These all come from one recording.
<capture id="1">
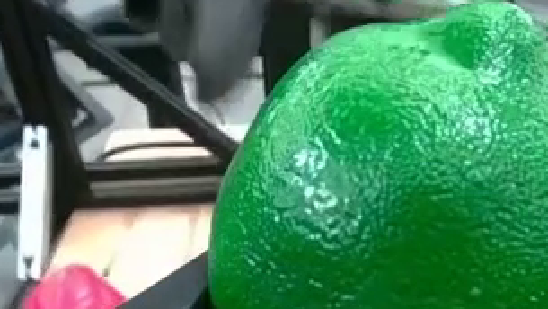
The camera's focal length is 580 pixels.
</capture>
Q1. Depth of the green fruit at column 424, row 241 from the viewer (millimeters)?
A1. 70 mm

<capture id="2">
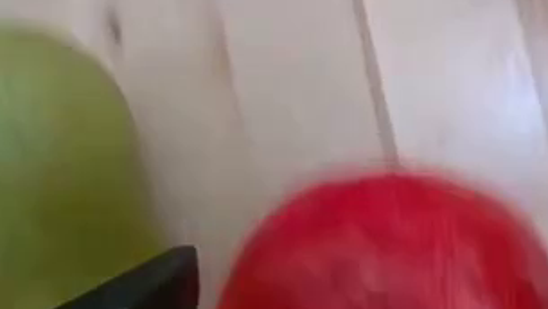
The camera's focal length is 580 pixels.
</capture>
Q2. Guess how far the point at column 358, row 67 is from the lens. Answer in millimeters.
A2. 178 mm

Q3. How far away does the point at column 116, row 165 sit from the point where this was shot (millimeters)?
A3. 143 mm

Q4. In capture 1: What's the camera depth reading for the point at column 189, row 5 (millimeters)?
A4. 173 mm

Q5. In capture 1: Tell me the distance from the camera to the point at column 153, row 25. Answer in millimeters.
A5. 201 mm

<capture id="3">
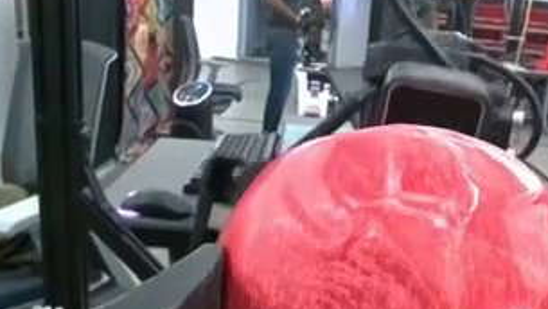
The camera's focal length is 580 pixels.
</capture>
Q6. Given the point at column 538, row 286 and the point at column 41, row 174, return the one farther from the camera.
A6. the point at column 41, row 174

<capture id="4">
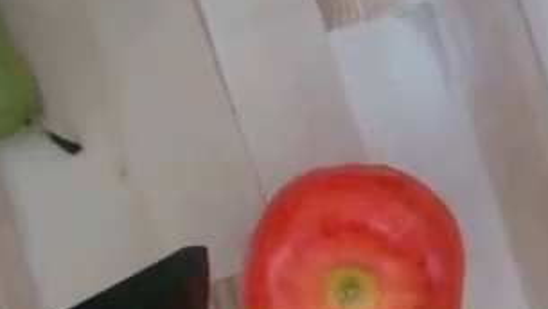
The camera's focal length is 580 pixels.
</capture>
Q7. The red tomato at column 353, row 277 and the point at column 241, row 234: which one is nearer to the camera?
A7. the red tomato at column 353, row 277

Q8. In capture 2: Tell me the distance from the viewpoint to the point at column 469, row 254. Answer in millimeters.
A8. 109 mm

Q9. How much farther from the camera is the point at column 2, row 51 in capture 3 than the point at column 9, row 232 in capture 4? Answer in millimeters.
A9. 3833 mm

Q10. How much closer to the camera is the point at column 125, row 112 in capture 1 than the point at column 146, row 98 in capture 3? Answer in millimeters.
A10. 2472 mm

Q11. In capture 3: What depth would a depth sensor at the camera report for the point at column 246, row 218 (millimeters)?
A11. 106 mm

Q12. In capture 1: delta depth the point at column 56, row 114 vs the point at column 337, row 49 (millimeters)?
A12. 528 mm

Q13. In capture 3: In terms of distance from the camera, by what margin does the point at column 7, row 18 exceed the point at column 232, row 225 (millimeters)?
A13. 3946 mm

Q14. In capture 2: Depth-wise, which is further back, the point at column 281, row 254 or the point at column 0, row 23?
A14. the point at column 0, row 23

